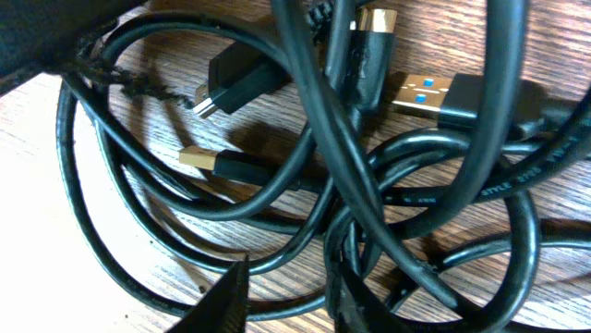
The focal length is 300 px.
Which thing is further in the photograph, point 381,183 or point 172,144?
point 172,144

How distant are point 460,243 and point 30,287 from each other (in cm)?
24.2

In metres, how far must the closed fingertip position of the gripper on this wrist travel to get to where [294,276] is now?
0.03

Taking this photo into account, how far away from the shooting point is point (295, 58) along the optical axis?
6.9 centimetres

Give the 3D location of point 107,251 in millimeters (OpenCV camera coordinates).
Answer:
(-87, 40, 139)

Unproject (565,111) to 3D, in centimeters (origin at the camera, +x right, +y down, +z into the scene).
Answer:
(6.5, -1.3, 7.0)

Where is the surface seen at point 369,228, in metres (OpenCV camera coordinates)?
(0.020, 0.016, 0.079)

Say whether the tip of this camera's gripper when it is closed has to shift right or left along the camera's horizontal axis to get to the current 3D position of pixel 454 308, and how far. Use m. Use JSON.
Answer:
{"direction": "right", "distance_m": 0.049}

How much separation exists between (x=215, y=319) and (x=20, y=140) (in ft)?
0.53

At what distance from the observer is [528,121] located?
0.231 ft

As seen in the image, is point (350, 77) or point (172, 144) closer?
point (350, 77)

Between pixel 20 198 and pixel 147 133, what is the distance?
0.344 feet

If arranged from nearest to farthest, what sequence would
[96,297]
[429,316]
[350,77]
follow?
[350,77] < [429,316] < [96,297]

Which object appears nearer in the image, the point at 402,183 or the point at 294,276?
the point at 402,183

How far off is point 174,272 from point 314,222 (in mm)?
81

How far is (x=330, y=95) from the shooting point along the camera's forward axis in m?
0.07

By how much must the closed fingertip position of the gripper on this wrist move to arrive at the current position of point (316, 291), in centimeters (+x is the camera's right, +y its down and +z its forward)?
(0.9, 1.4, 2.2)

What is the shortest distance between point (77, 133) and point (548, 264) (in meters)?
0.19

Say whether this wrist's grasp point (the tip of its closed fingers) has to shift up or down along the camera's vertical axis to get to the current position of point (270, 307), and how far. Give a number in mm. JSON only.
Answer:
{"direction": "down", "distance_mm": 24}

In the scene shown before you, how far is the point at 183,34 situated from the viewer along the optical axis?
10.8 cm

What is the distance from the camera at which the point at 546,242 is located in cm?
8.4

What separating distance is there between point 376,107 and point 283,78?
0.100ft

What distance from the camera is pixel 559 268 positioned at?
88mm

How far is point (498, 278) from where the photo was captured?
94mm

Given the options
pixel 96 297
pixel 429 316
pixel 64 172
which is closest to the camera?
pixel 429 316

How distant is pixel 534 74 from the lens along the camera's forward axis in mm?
78

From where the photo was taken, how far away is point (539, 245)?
0.08 metres
